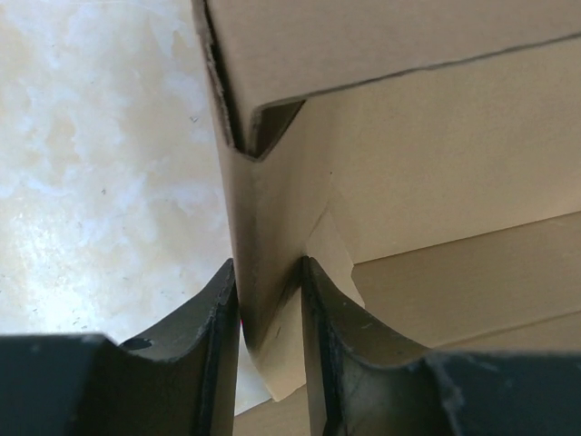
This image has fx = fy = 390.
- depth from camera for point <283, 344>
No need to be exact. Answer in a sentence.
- Measured from the camera, point <283, 344> is 16 cm away.
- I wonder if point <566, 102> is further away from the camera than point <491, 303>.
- No.
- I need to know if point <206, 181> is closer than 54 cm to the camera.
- Yes.
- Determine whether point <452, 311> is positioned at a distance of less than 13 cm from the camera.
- No.
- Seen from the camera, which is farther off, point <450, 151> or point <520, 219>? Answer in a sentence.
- In this photo, of point <450, 151> and point <520, 219>, the more distant one is point <520, 219>.
